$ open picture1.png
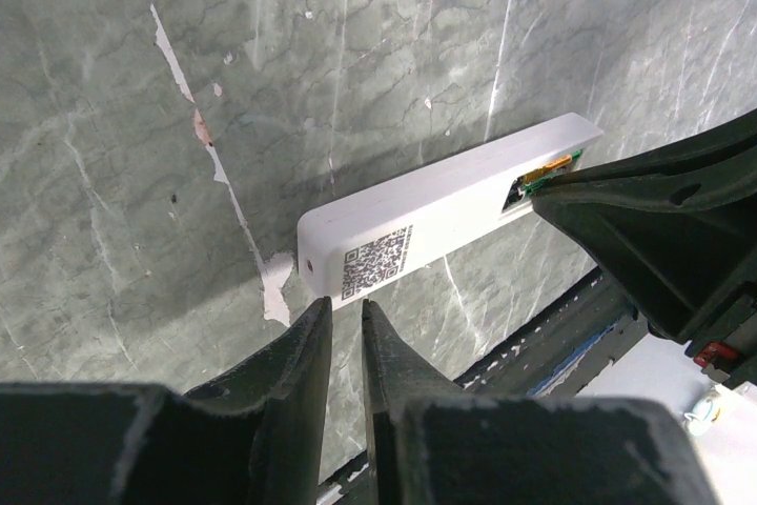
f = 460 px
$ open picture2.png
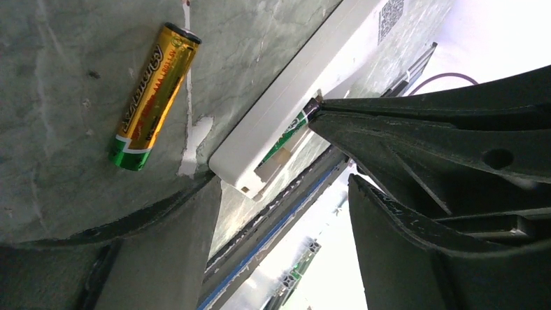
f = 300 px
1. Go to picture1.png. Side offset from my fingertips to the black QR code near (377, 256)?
Around 1.0 centimetres right.
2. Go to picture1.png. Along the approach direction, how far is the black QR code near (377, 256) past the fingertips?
About 1.9 centimetres along the axis.
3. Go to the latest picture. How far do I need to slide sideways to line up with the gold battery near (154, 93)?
About 3.2 centimetres left.
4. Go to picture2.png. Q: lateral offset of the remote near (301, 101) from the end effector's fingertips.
Should be 0.8 centimetres right.
